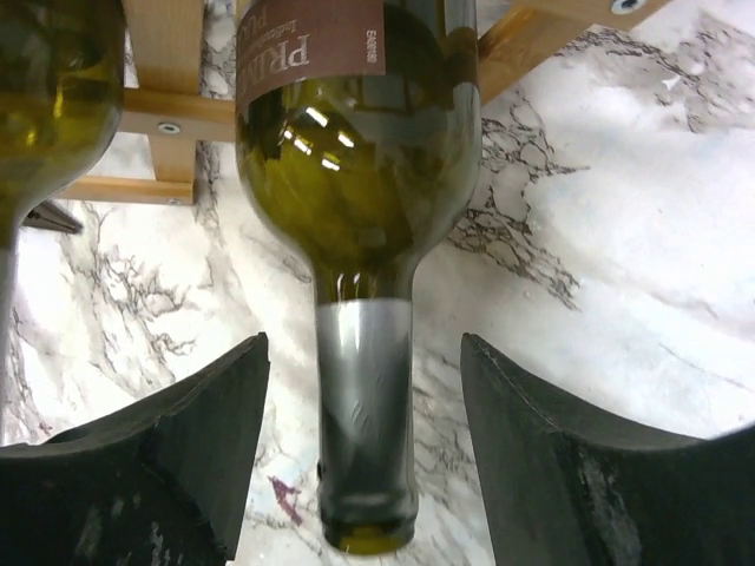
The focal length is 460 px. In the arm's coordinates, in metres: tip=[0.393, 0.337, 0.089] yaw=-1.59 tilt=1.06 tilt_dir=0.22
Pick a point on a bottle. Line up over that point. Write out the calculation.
Bottle: at (360, 124)
Where the gripper would land: (362, 346)
Gap right in the picture: about 0.020 m
Gap up in the picture: about 0.051 m
Picture right, in the arm's axes = (cos(yaw), sin(yaw)) = (cos(-1.59), sin(-1.59)) = (-0.019, -1.000)
Picture up, in the arm's axes = (-sin(yaw), cos(yaw)) = (1.000, -0.019)
Move = gap right * picture right + gap up * picture up = 0.020 * (-0.019, -1.000) + 0.051 * (1.000, -0.019) = (0.051, -0.021) m
New position = tip + move = (0.393, 0.337) + (0.051, -0.021) = (0.444, 0.316) m
Length of the move = sqrt(0.051^2 + (-0.021)^2) = 0.055 m
Lined up before moving (within 0.02 m)? 0.055 >= 0.02, so no
